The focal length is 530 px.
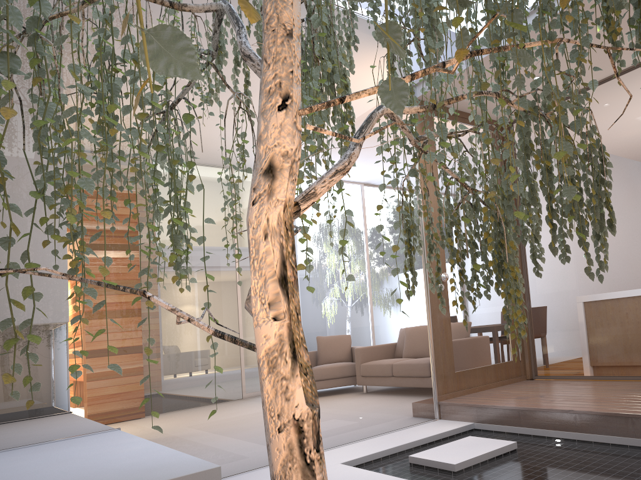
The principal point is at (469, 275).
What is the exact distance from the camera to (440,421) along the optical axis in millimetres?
4015

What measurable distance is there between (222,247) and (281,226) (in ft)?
8.09

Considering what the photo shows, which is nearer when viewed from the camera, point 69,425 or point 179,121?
point 69,425

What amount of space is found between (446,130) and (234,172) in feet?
7.63

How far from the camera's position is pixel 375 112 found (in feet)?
4.24

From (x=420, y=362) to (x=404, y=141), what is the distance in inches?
104

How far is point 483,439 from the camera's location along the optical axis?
10.8ft

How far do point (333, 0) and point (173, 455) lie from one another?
5.64 ft

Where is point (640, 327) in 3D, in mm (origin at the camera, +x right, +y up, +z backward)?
(1347, -409, -4114)

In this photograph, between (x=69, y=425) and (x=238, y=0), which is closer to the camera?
(x=238, y=0)

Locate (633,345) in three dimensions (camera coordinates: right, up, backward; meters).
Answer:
(1.31, -0.56, -4.15)

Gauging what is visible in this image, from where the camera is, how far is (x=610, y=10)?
1.31 metres

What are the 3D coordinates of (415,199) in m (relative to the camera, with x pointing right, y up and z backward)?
(-0.43, 0.61, -4.21)

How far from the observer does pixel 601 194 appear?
1.46 m

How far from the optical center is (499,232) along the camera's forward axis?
1721 mm

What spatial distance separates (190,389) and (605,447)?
235cm

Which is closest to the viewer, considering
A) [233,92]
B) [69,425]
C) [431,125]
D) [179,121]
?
[233,92]

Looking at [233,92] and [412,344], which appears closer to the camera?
[233,92]

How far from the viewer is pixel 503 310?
5.55ft

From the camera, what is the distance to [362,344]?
12.2 feet

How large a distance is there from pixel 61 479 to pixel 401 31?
1908 mm

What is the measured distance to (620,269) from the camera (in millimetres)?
4234

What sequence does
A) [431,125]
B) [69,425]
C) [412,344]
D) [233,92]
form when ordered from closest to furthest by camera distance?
1. [233,92]
2. [69,425]
3. [412,344]
4. [431,125]
